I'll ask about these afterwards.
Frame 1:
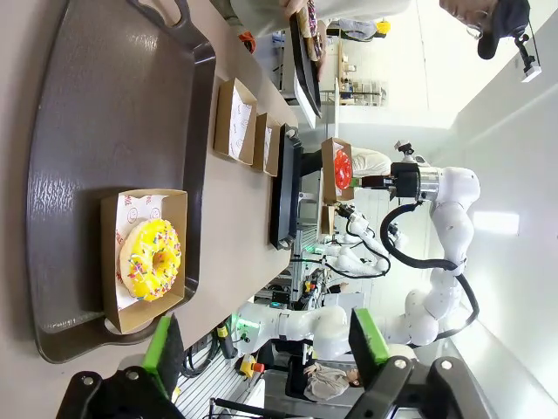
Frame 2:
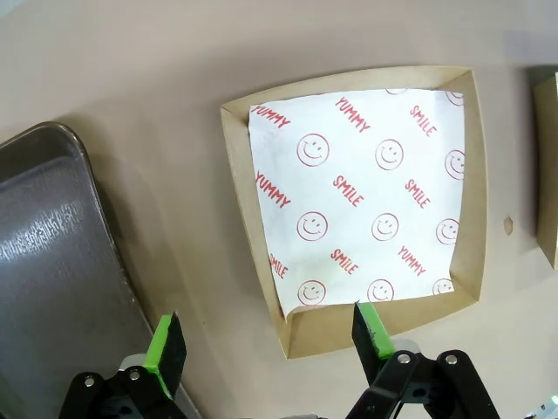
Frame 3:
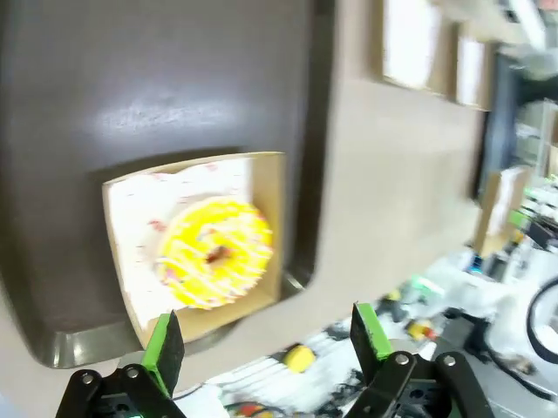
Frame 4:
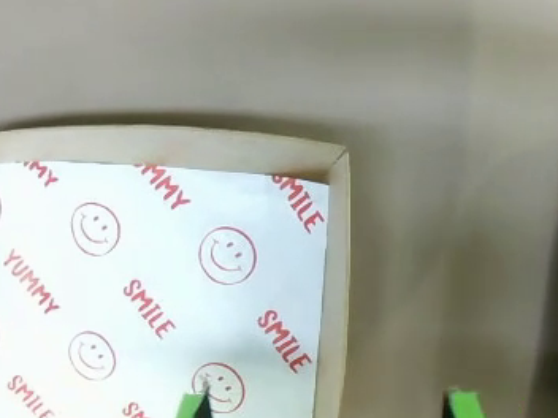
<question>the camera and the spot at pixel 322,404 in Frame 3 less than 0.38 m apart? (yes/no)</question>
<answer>No.</answer>
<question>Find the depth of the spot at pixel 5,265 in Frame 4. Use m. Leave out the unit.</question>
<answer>0.178</answer>
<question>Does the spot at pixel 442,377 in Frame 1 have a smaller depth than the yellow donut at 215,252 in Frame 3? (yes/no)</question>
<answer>Yes.</answer>
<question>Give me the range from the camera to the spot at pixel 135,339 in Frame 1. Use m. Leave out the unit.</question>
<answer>0.311</answer>
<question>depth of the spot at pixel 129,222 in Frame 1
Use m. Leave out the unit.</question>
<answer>0.332</answer>
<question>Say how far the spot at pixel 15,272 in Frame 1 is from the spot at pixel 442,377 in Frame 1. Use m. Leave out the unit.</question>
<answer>0.280</answer>
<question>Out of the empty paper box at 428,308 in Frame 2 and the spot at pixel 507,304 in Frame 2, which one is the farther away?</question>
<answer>spot at pixel 507,304 in Frame 2</answer>
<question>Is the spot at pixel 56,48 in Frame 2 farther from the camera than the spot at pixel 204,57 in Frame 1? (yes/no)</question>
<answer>No.</answer>
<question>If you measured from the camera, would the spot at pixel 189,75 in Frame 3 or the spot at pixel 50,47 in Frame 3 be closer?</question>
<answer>spot at pixel 50,47 in Frame 3</answer>
